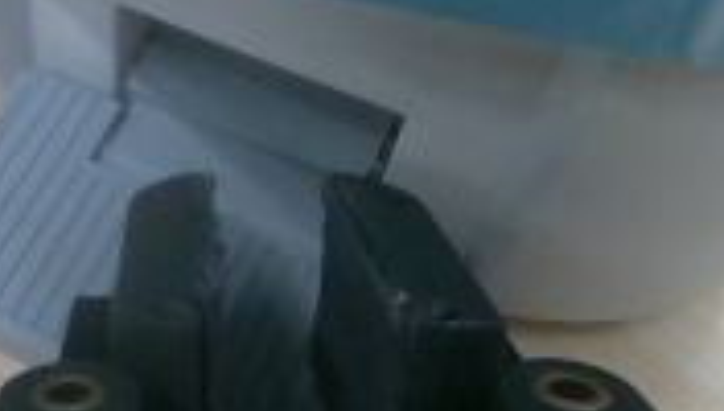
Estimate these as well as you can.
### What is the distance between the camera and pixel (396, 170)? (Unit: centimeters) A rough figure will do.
Pixel (396, 170) sits about 10 centimeters away.

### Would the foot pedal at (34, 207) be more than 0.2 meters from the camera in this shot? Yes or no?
no

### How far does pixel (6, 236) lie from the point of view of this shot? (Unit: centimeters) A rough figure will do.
Pixel (6, 236) sits about 9 centimeters away.

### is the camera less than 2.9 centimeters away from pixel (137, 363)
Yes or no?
no

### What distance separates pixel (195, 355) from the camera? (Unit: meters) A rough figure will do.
Looks like 0.07 meters.

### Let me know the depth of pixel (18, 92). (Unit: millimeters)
Somewhere near 111 millimeters.

